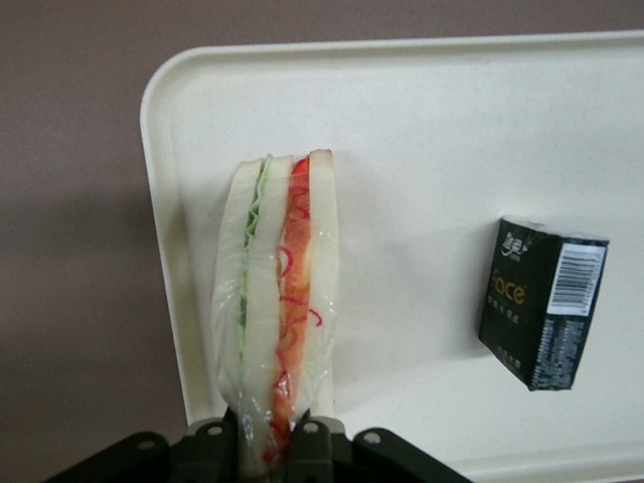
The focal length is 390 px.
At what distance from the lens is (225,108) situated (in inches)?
7.82

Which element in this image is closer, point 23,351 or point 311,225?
point 311,225

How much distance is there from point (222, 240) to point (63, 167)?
11.5cm

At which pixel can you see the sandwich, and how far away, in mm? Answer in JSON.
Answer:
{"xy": [278, 301], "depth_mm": 131}

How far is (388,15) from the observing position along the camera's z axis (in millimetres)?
198

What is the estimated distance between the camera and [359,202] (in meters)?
0.213

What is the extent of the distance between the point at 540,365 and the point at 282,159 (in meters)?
0.155

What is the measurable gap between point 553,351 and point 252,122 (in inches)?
7.30

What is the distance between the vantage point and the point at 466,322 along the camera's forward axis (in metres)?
0.233

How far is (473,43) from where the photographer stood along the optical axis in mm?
201

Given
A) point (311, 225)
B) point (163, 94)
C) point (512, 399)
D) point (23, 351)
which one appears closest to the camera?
point (311, 225)

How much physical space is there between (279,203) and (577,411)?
241mm

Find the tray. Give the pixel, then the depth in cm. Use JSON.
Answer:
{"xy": [424, 121], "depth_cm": 20.8}

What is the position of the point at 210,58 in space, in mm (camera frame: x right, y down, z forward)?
(-57, -93, 193)

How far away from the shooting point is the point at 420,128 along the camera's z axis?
0.685ft

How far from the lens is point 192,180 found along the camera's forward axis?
0.670 ft

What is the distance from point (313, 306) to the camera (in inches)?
5.25

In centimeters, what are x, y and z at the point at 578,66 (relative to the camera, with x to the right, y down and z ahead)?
(13.7, -9.7, 21.0)

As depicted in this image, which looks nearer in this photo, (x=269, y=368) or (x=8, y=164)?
(x=269, y=368)
